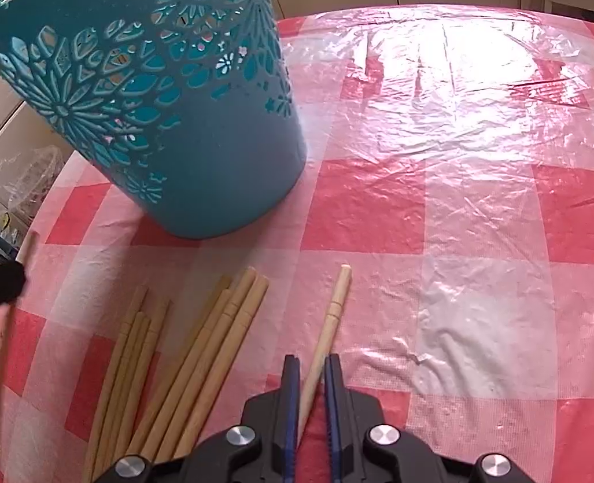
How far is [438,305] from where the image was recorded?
0.127 m

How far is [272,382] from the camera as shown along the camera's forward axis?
0.129m

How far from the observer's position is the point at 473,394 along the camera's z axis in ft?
0.339

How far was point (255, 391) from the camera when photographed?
0.424 feet

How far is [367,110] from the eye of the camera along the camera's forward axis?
7.97 inches

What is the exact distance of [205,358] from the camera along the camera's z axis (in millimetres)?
142

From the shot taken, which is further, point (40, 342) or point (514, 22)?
point (514, 22)

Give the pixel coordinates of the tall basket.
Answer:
(152,66)

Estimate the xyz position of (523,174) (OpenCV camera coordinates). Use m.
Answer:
(0.109, -0.035, 0.146)

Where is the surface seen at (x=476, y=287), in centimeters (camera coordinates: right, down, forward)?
(7.0, 1.7, 12.5)

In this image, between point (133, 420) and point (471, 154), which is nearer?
point (133, 420)

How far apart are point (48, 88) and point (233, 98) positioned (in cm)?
7.1

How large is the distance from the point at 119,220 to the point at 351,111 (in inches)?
6.46

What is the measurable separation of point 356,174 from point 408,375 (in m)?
0.101

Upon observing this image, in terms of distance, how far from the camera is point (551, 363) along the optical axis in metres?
0.098

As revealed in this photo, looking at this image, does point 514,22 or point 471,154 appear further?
point 514,22

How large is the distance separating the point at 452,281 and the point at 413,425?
0.057m

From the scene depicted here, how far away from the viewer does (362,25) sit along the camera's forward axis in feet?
0.895
